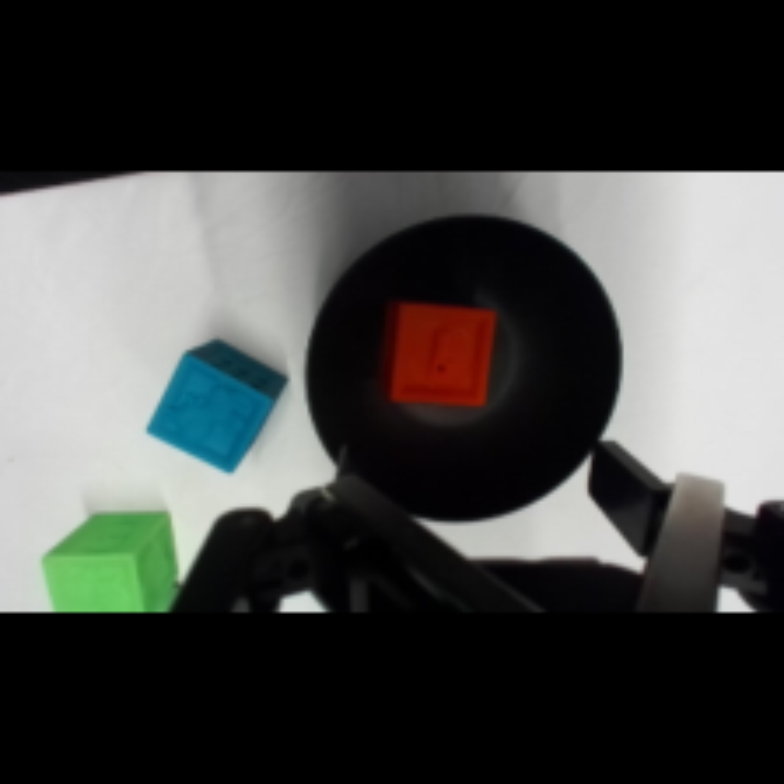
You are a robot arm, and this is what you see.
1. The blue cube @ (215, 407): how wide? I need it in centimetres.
Approx. 5.5 centimetres.
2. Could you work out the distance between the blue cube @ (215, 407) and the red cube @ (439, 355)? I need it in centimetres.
Approx. 13.2 centimetres.
